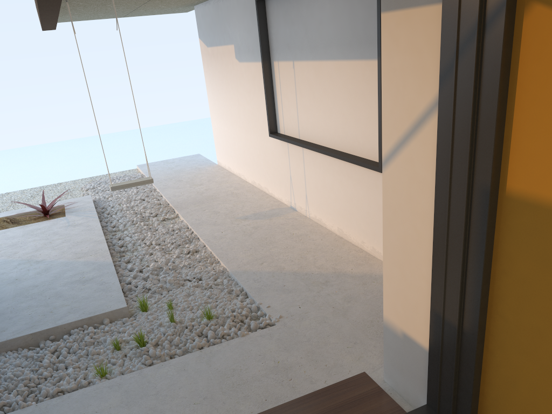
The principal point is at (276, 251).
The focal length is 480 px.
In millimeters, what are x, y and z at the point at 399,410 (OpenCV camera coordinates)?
(550, 705, 2116)

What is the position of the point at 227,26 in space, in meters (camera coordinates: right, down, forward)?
(-0.56, -2.61, 5.51)

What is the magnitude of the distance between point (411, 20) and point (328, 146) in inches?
93.9

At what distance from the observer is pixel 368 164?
3387 mm

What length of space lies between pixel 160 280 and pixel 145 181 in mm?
1848

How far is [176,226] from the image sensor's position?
16.5ft

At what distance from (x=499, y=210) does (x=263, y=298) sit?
6.83ft

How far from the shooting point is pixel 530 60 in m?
1.27

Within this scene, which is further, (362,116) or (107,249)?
(107,249)

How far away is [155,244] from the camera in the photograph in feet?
15.1

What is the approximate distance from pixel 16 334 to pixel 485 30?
3.13 m

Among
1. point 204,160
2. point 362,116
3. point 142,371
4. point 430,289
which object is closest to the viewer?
point 430,289

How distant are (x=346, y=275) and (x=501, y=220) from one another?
2095mm

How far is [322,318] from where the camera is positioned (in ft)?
10.00

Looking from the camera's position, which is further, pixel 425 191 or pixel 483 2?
pixel 425 191

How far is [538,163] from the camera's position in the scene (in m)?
1.33

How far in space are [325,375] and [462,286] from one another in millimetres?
1090

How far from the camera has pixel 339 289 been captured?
337cm

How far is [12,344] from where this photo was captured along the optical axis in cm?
310

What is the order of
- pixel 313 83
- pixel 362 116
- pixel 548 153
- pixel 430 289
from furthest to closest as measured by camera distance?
pixel 313 83, pixel 362 116, pixel 430 289, pixel 548 153

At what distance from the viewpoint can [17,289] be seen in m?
3.76

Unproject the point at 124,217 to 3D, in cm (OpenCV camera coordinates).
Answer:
(-173, -39, 543)
